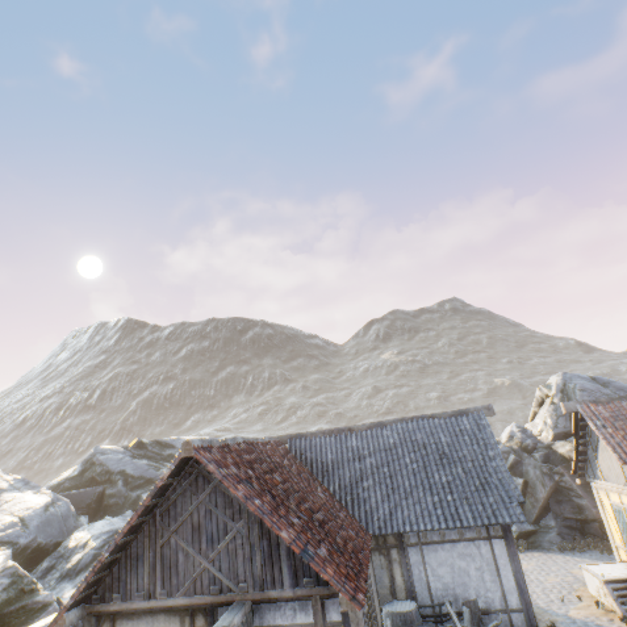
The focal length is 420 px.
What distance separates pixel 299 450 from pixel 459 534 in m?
5.63

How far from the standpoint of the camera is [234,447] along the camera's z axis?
1082 centimetres

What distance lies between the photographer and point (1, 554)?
1525cm

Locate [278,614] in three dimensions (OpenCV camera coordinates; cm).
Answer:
(-74, 590, 853)

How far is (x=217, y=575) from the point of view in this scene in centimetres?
859

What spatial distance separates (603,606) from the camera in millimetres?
13566

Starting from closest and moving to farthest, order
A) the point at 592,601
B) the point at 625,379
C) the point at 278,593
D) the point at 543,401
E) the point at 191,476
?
the point at 278,593
the point at 191,476
the point at 592,601
the point at 543,401
the point at 625,379

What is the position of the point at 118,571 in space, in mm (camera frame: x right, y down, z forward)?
(-4134, 5439, 8900)

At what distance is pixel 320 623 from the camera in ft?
27.4

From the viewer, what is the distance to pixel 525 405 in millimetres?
70039

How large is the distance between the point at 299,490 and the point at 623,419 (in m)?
11.3

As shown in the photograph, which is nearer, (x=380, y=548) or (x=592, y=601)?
(x=380, y=548)

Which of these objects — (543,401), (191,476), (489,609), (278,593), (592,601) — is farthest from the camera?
(543,401)

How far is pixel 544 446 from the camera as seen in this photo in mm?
22523

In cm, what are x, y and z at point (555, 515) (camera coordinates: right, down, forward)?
(1106, 936, 2078)

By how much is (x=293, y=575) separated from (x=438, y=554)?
6513mm

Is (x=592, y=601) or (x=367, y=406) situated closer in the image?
(x=592, y=601)

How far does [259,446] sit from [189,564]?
14.5ft

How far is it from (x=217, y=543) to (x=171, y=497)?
4.49 ft

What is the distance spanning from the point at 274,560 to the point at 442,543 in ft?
22.2

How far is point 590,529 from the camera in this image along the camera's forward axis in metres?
19.9

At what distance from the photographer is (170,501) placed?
908 centimetres

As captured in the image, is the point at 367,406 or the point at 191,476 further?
the point at 367,406
